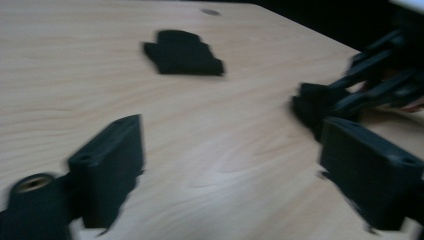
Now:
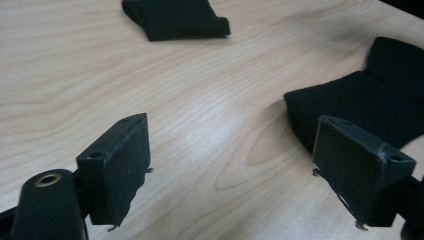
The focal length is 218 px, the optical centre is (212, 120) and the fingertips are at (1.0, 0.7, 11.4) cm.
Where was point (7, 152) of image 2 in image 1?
[36, 141]
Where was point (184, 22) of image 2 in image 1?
[188, 61]
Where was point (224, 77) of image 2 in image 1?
[216, 105]
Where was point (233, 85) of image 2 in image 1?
[222, 112]
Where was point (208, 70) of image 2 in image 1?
[203, 99]
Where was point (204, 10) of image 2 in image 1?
[205, 53]
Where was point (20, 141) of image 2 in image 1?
[47, 135]
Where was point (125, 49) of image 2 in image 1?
[139, 78]
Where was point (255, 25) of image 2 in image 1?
[249, 68]
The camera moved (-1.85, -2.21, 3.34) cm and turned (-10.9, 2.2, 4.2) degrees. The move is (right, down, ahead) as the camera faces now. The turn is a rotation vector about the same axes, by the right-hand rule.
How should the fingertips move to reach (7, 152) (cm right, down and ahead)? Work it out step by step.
Same point in image 1: (36, 141)
Lens distortion: small
With the camera's turn undone = (36, 141) rotated by (10.9, -2.2, -4.2) degrees = (23, 113)
Disparity in y = 113 - 152 = -39 px
Pixels from centre = 113 - 120 = -7 px
Depth = (focal length * move down - pixels from centre * move ahead) / disparity = (218 * (-2.21) - (-7) * 3.34) / (-39) = (-481.78 - (-23.38)) / (-39) = -458.4 / (-39) = 11.8 cm
Right of the camera = (x - centre x) * depth / focal length = (7 - 212) * 11.8 / 218 = -11.1 cm
Down from the camera = (y - centre y) * depth / focal length = (152 - 120) * 11.8 / 218 = 1.7 cm
Offset = (right, down, depth) - fingertips = (-11.1, 1.7, 11.8) - (1.0, 0.7, 11.4) = (-12.1, 1.0, 0.4) cm
Between the fingers? no
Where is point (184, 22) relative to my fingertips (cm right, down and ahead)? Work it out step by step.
Same point in image 1: (188, 61)
Lens distortion: small
With the camera's turn undone = (188, 61) rotated by (10.9, -2.2, -4.2) degrees = (171, 15)
Disparity in x = 171 - 184 = -13 px
Pixels from centre = 171 - 212 = -41 px
Depth = (focal length * move right - pixels from centre * move ahead) / disparity = (218 * (-1.85) - (-41) * 3.34) / (-13) = (-403.3 - (-136.94)) / (-13) = -266.36 / (-13) = 20.5 cm
Right of the camera = (x - centre x) * depth / focal length = (184 - 212) * 20.5 / 218 = -2.6 cm
Down from the camera = (y - centre y) * depth / focal length = (22 - 120) * 20.5 / 218 = -9.2 cm
Offset = (right, down, depth) - fingertips = (-2.6, -9.2, 20.5) - (1.0, 0.7, 11.4) = (-3.6, -9.9, 9.1) cm
Between the fingers? no
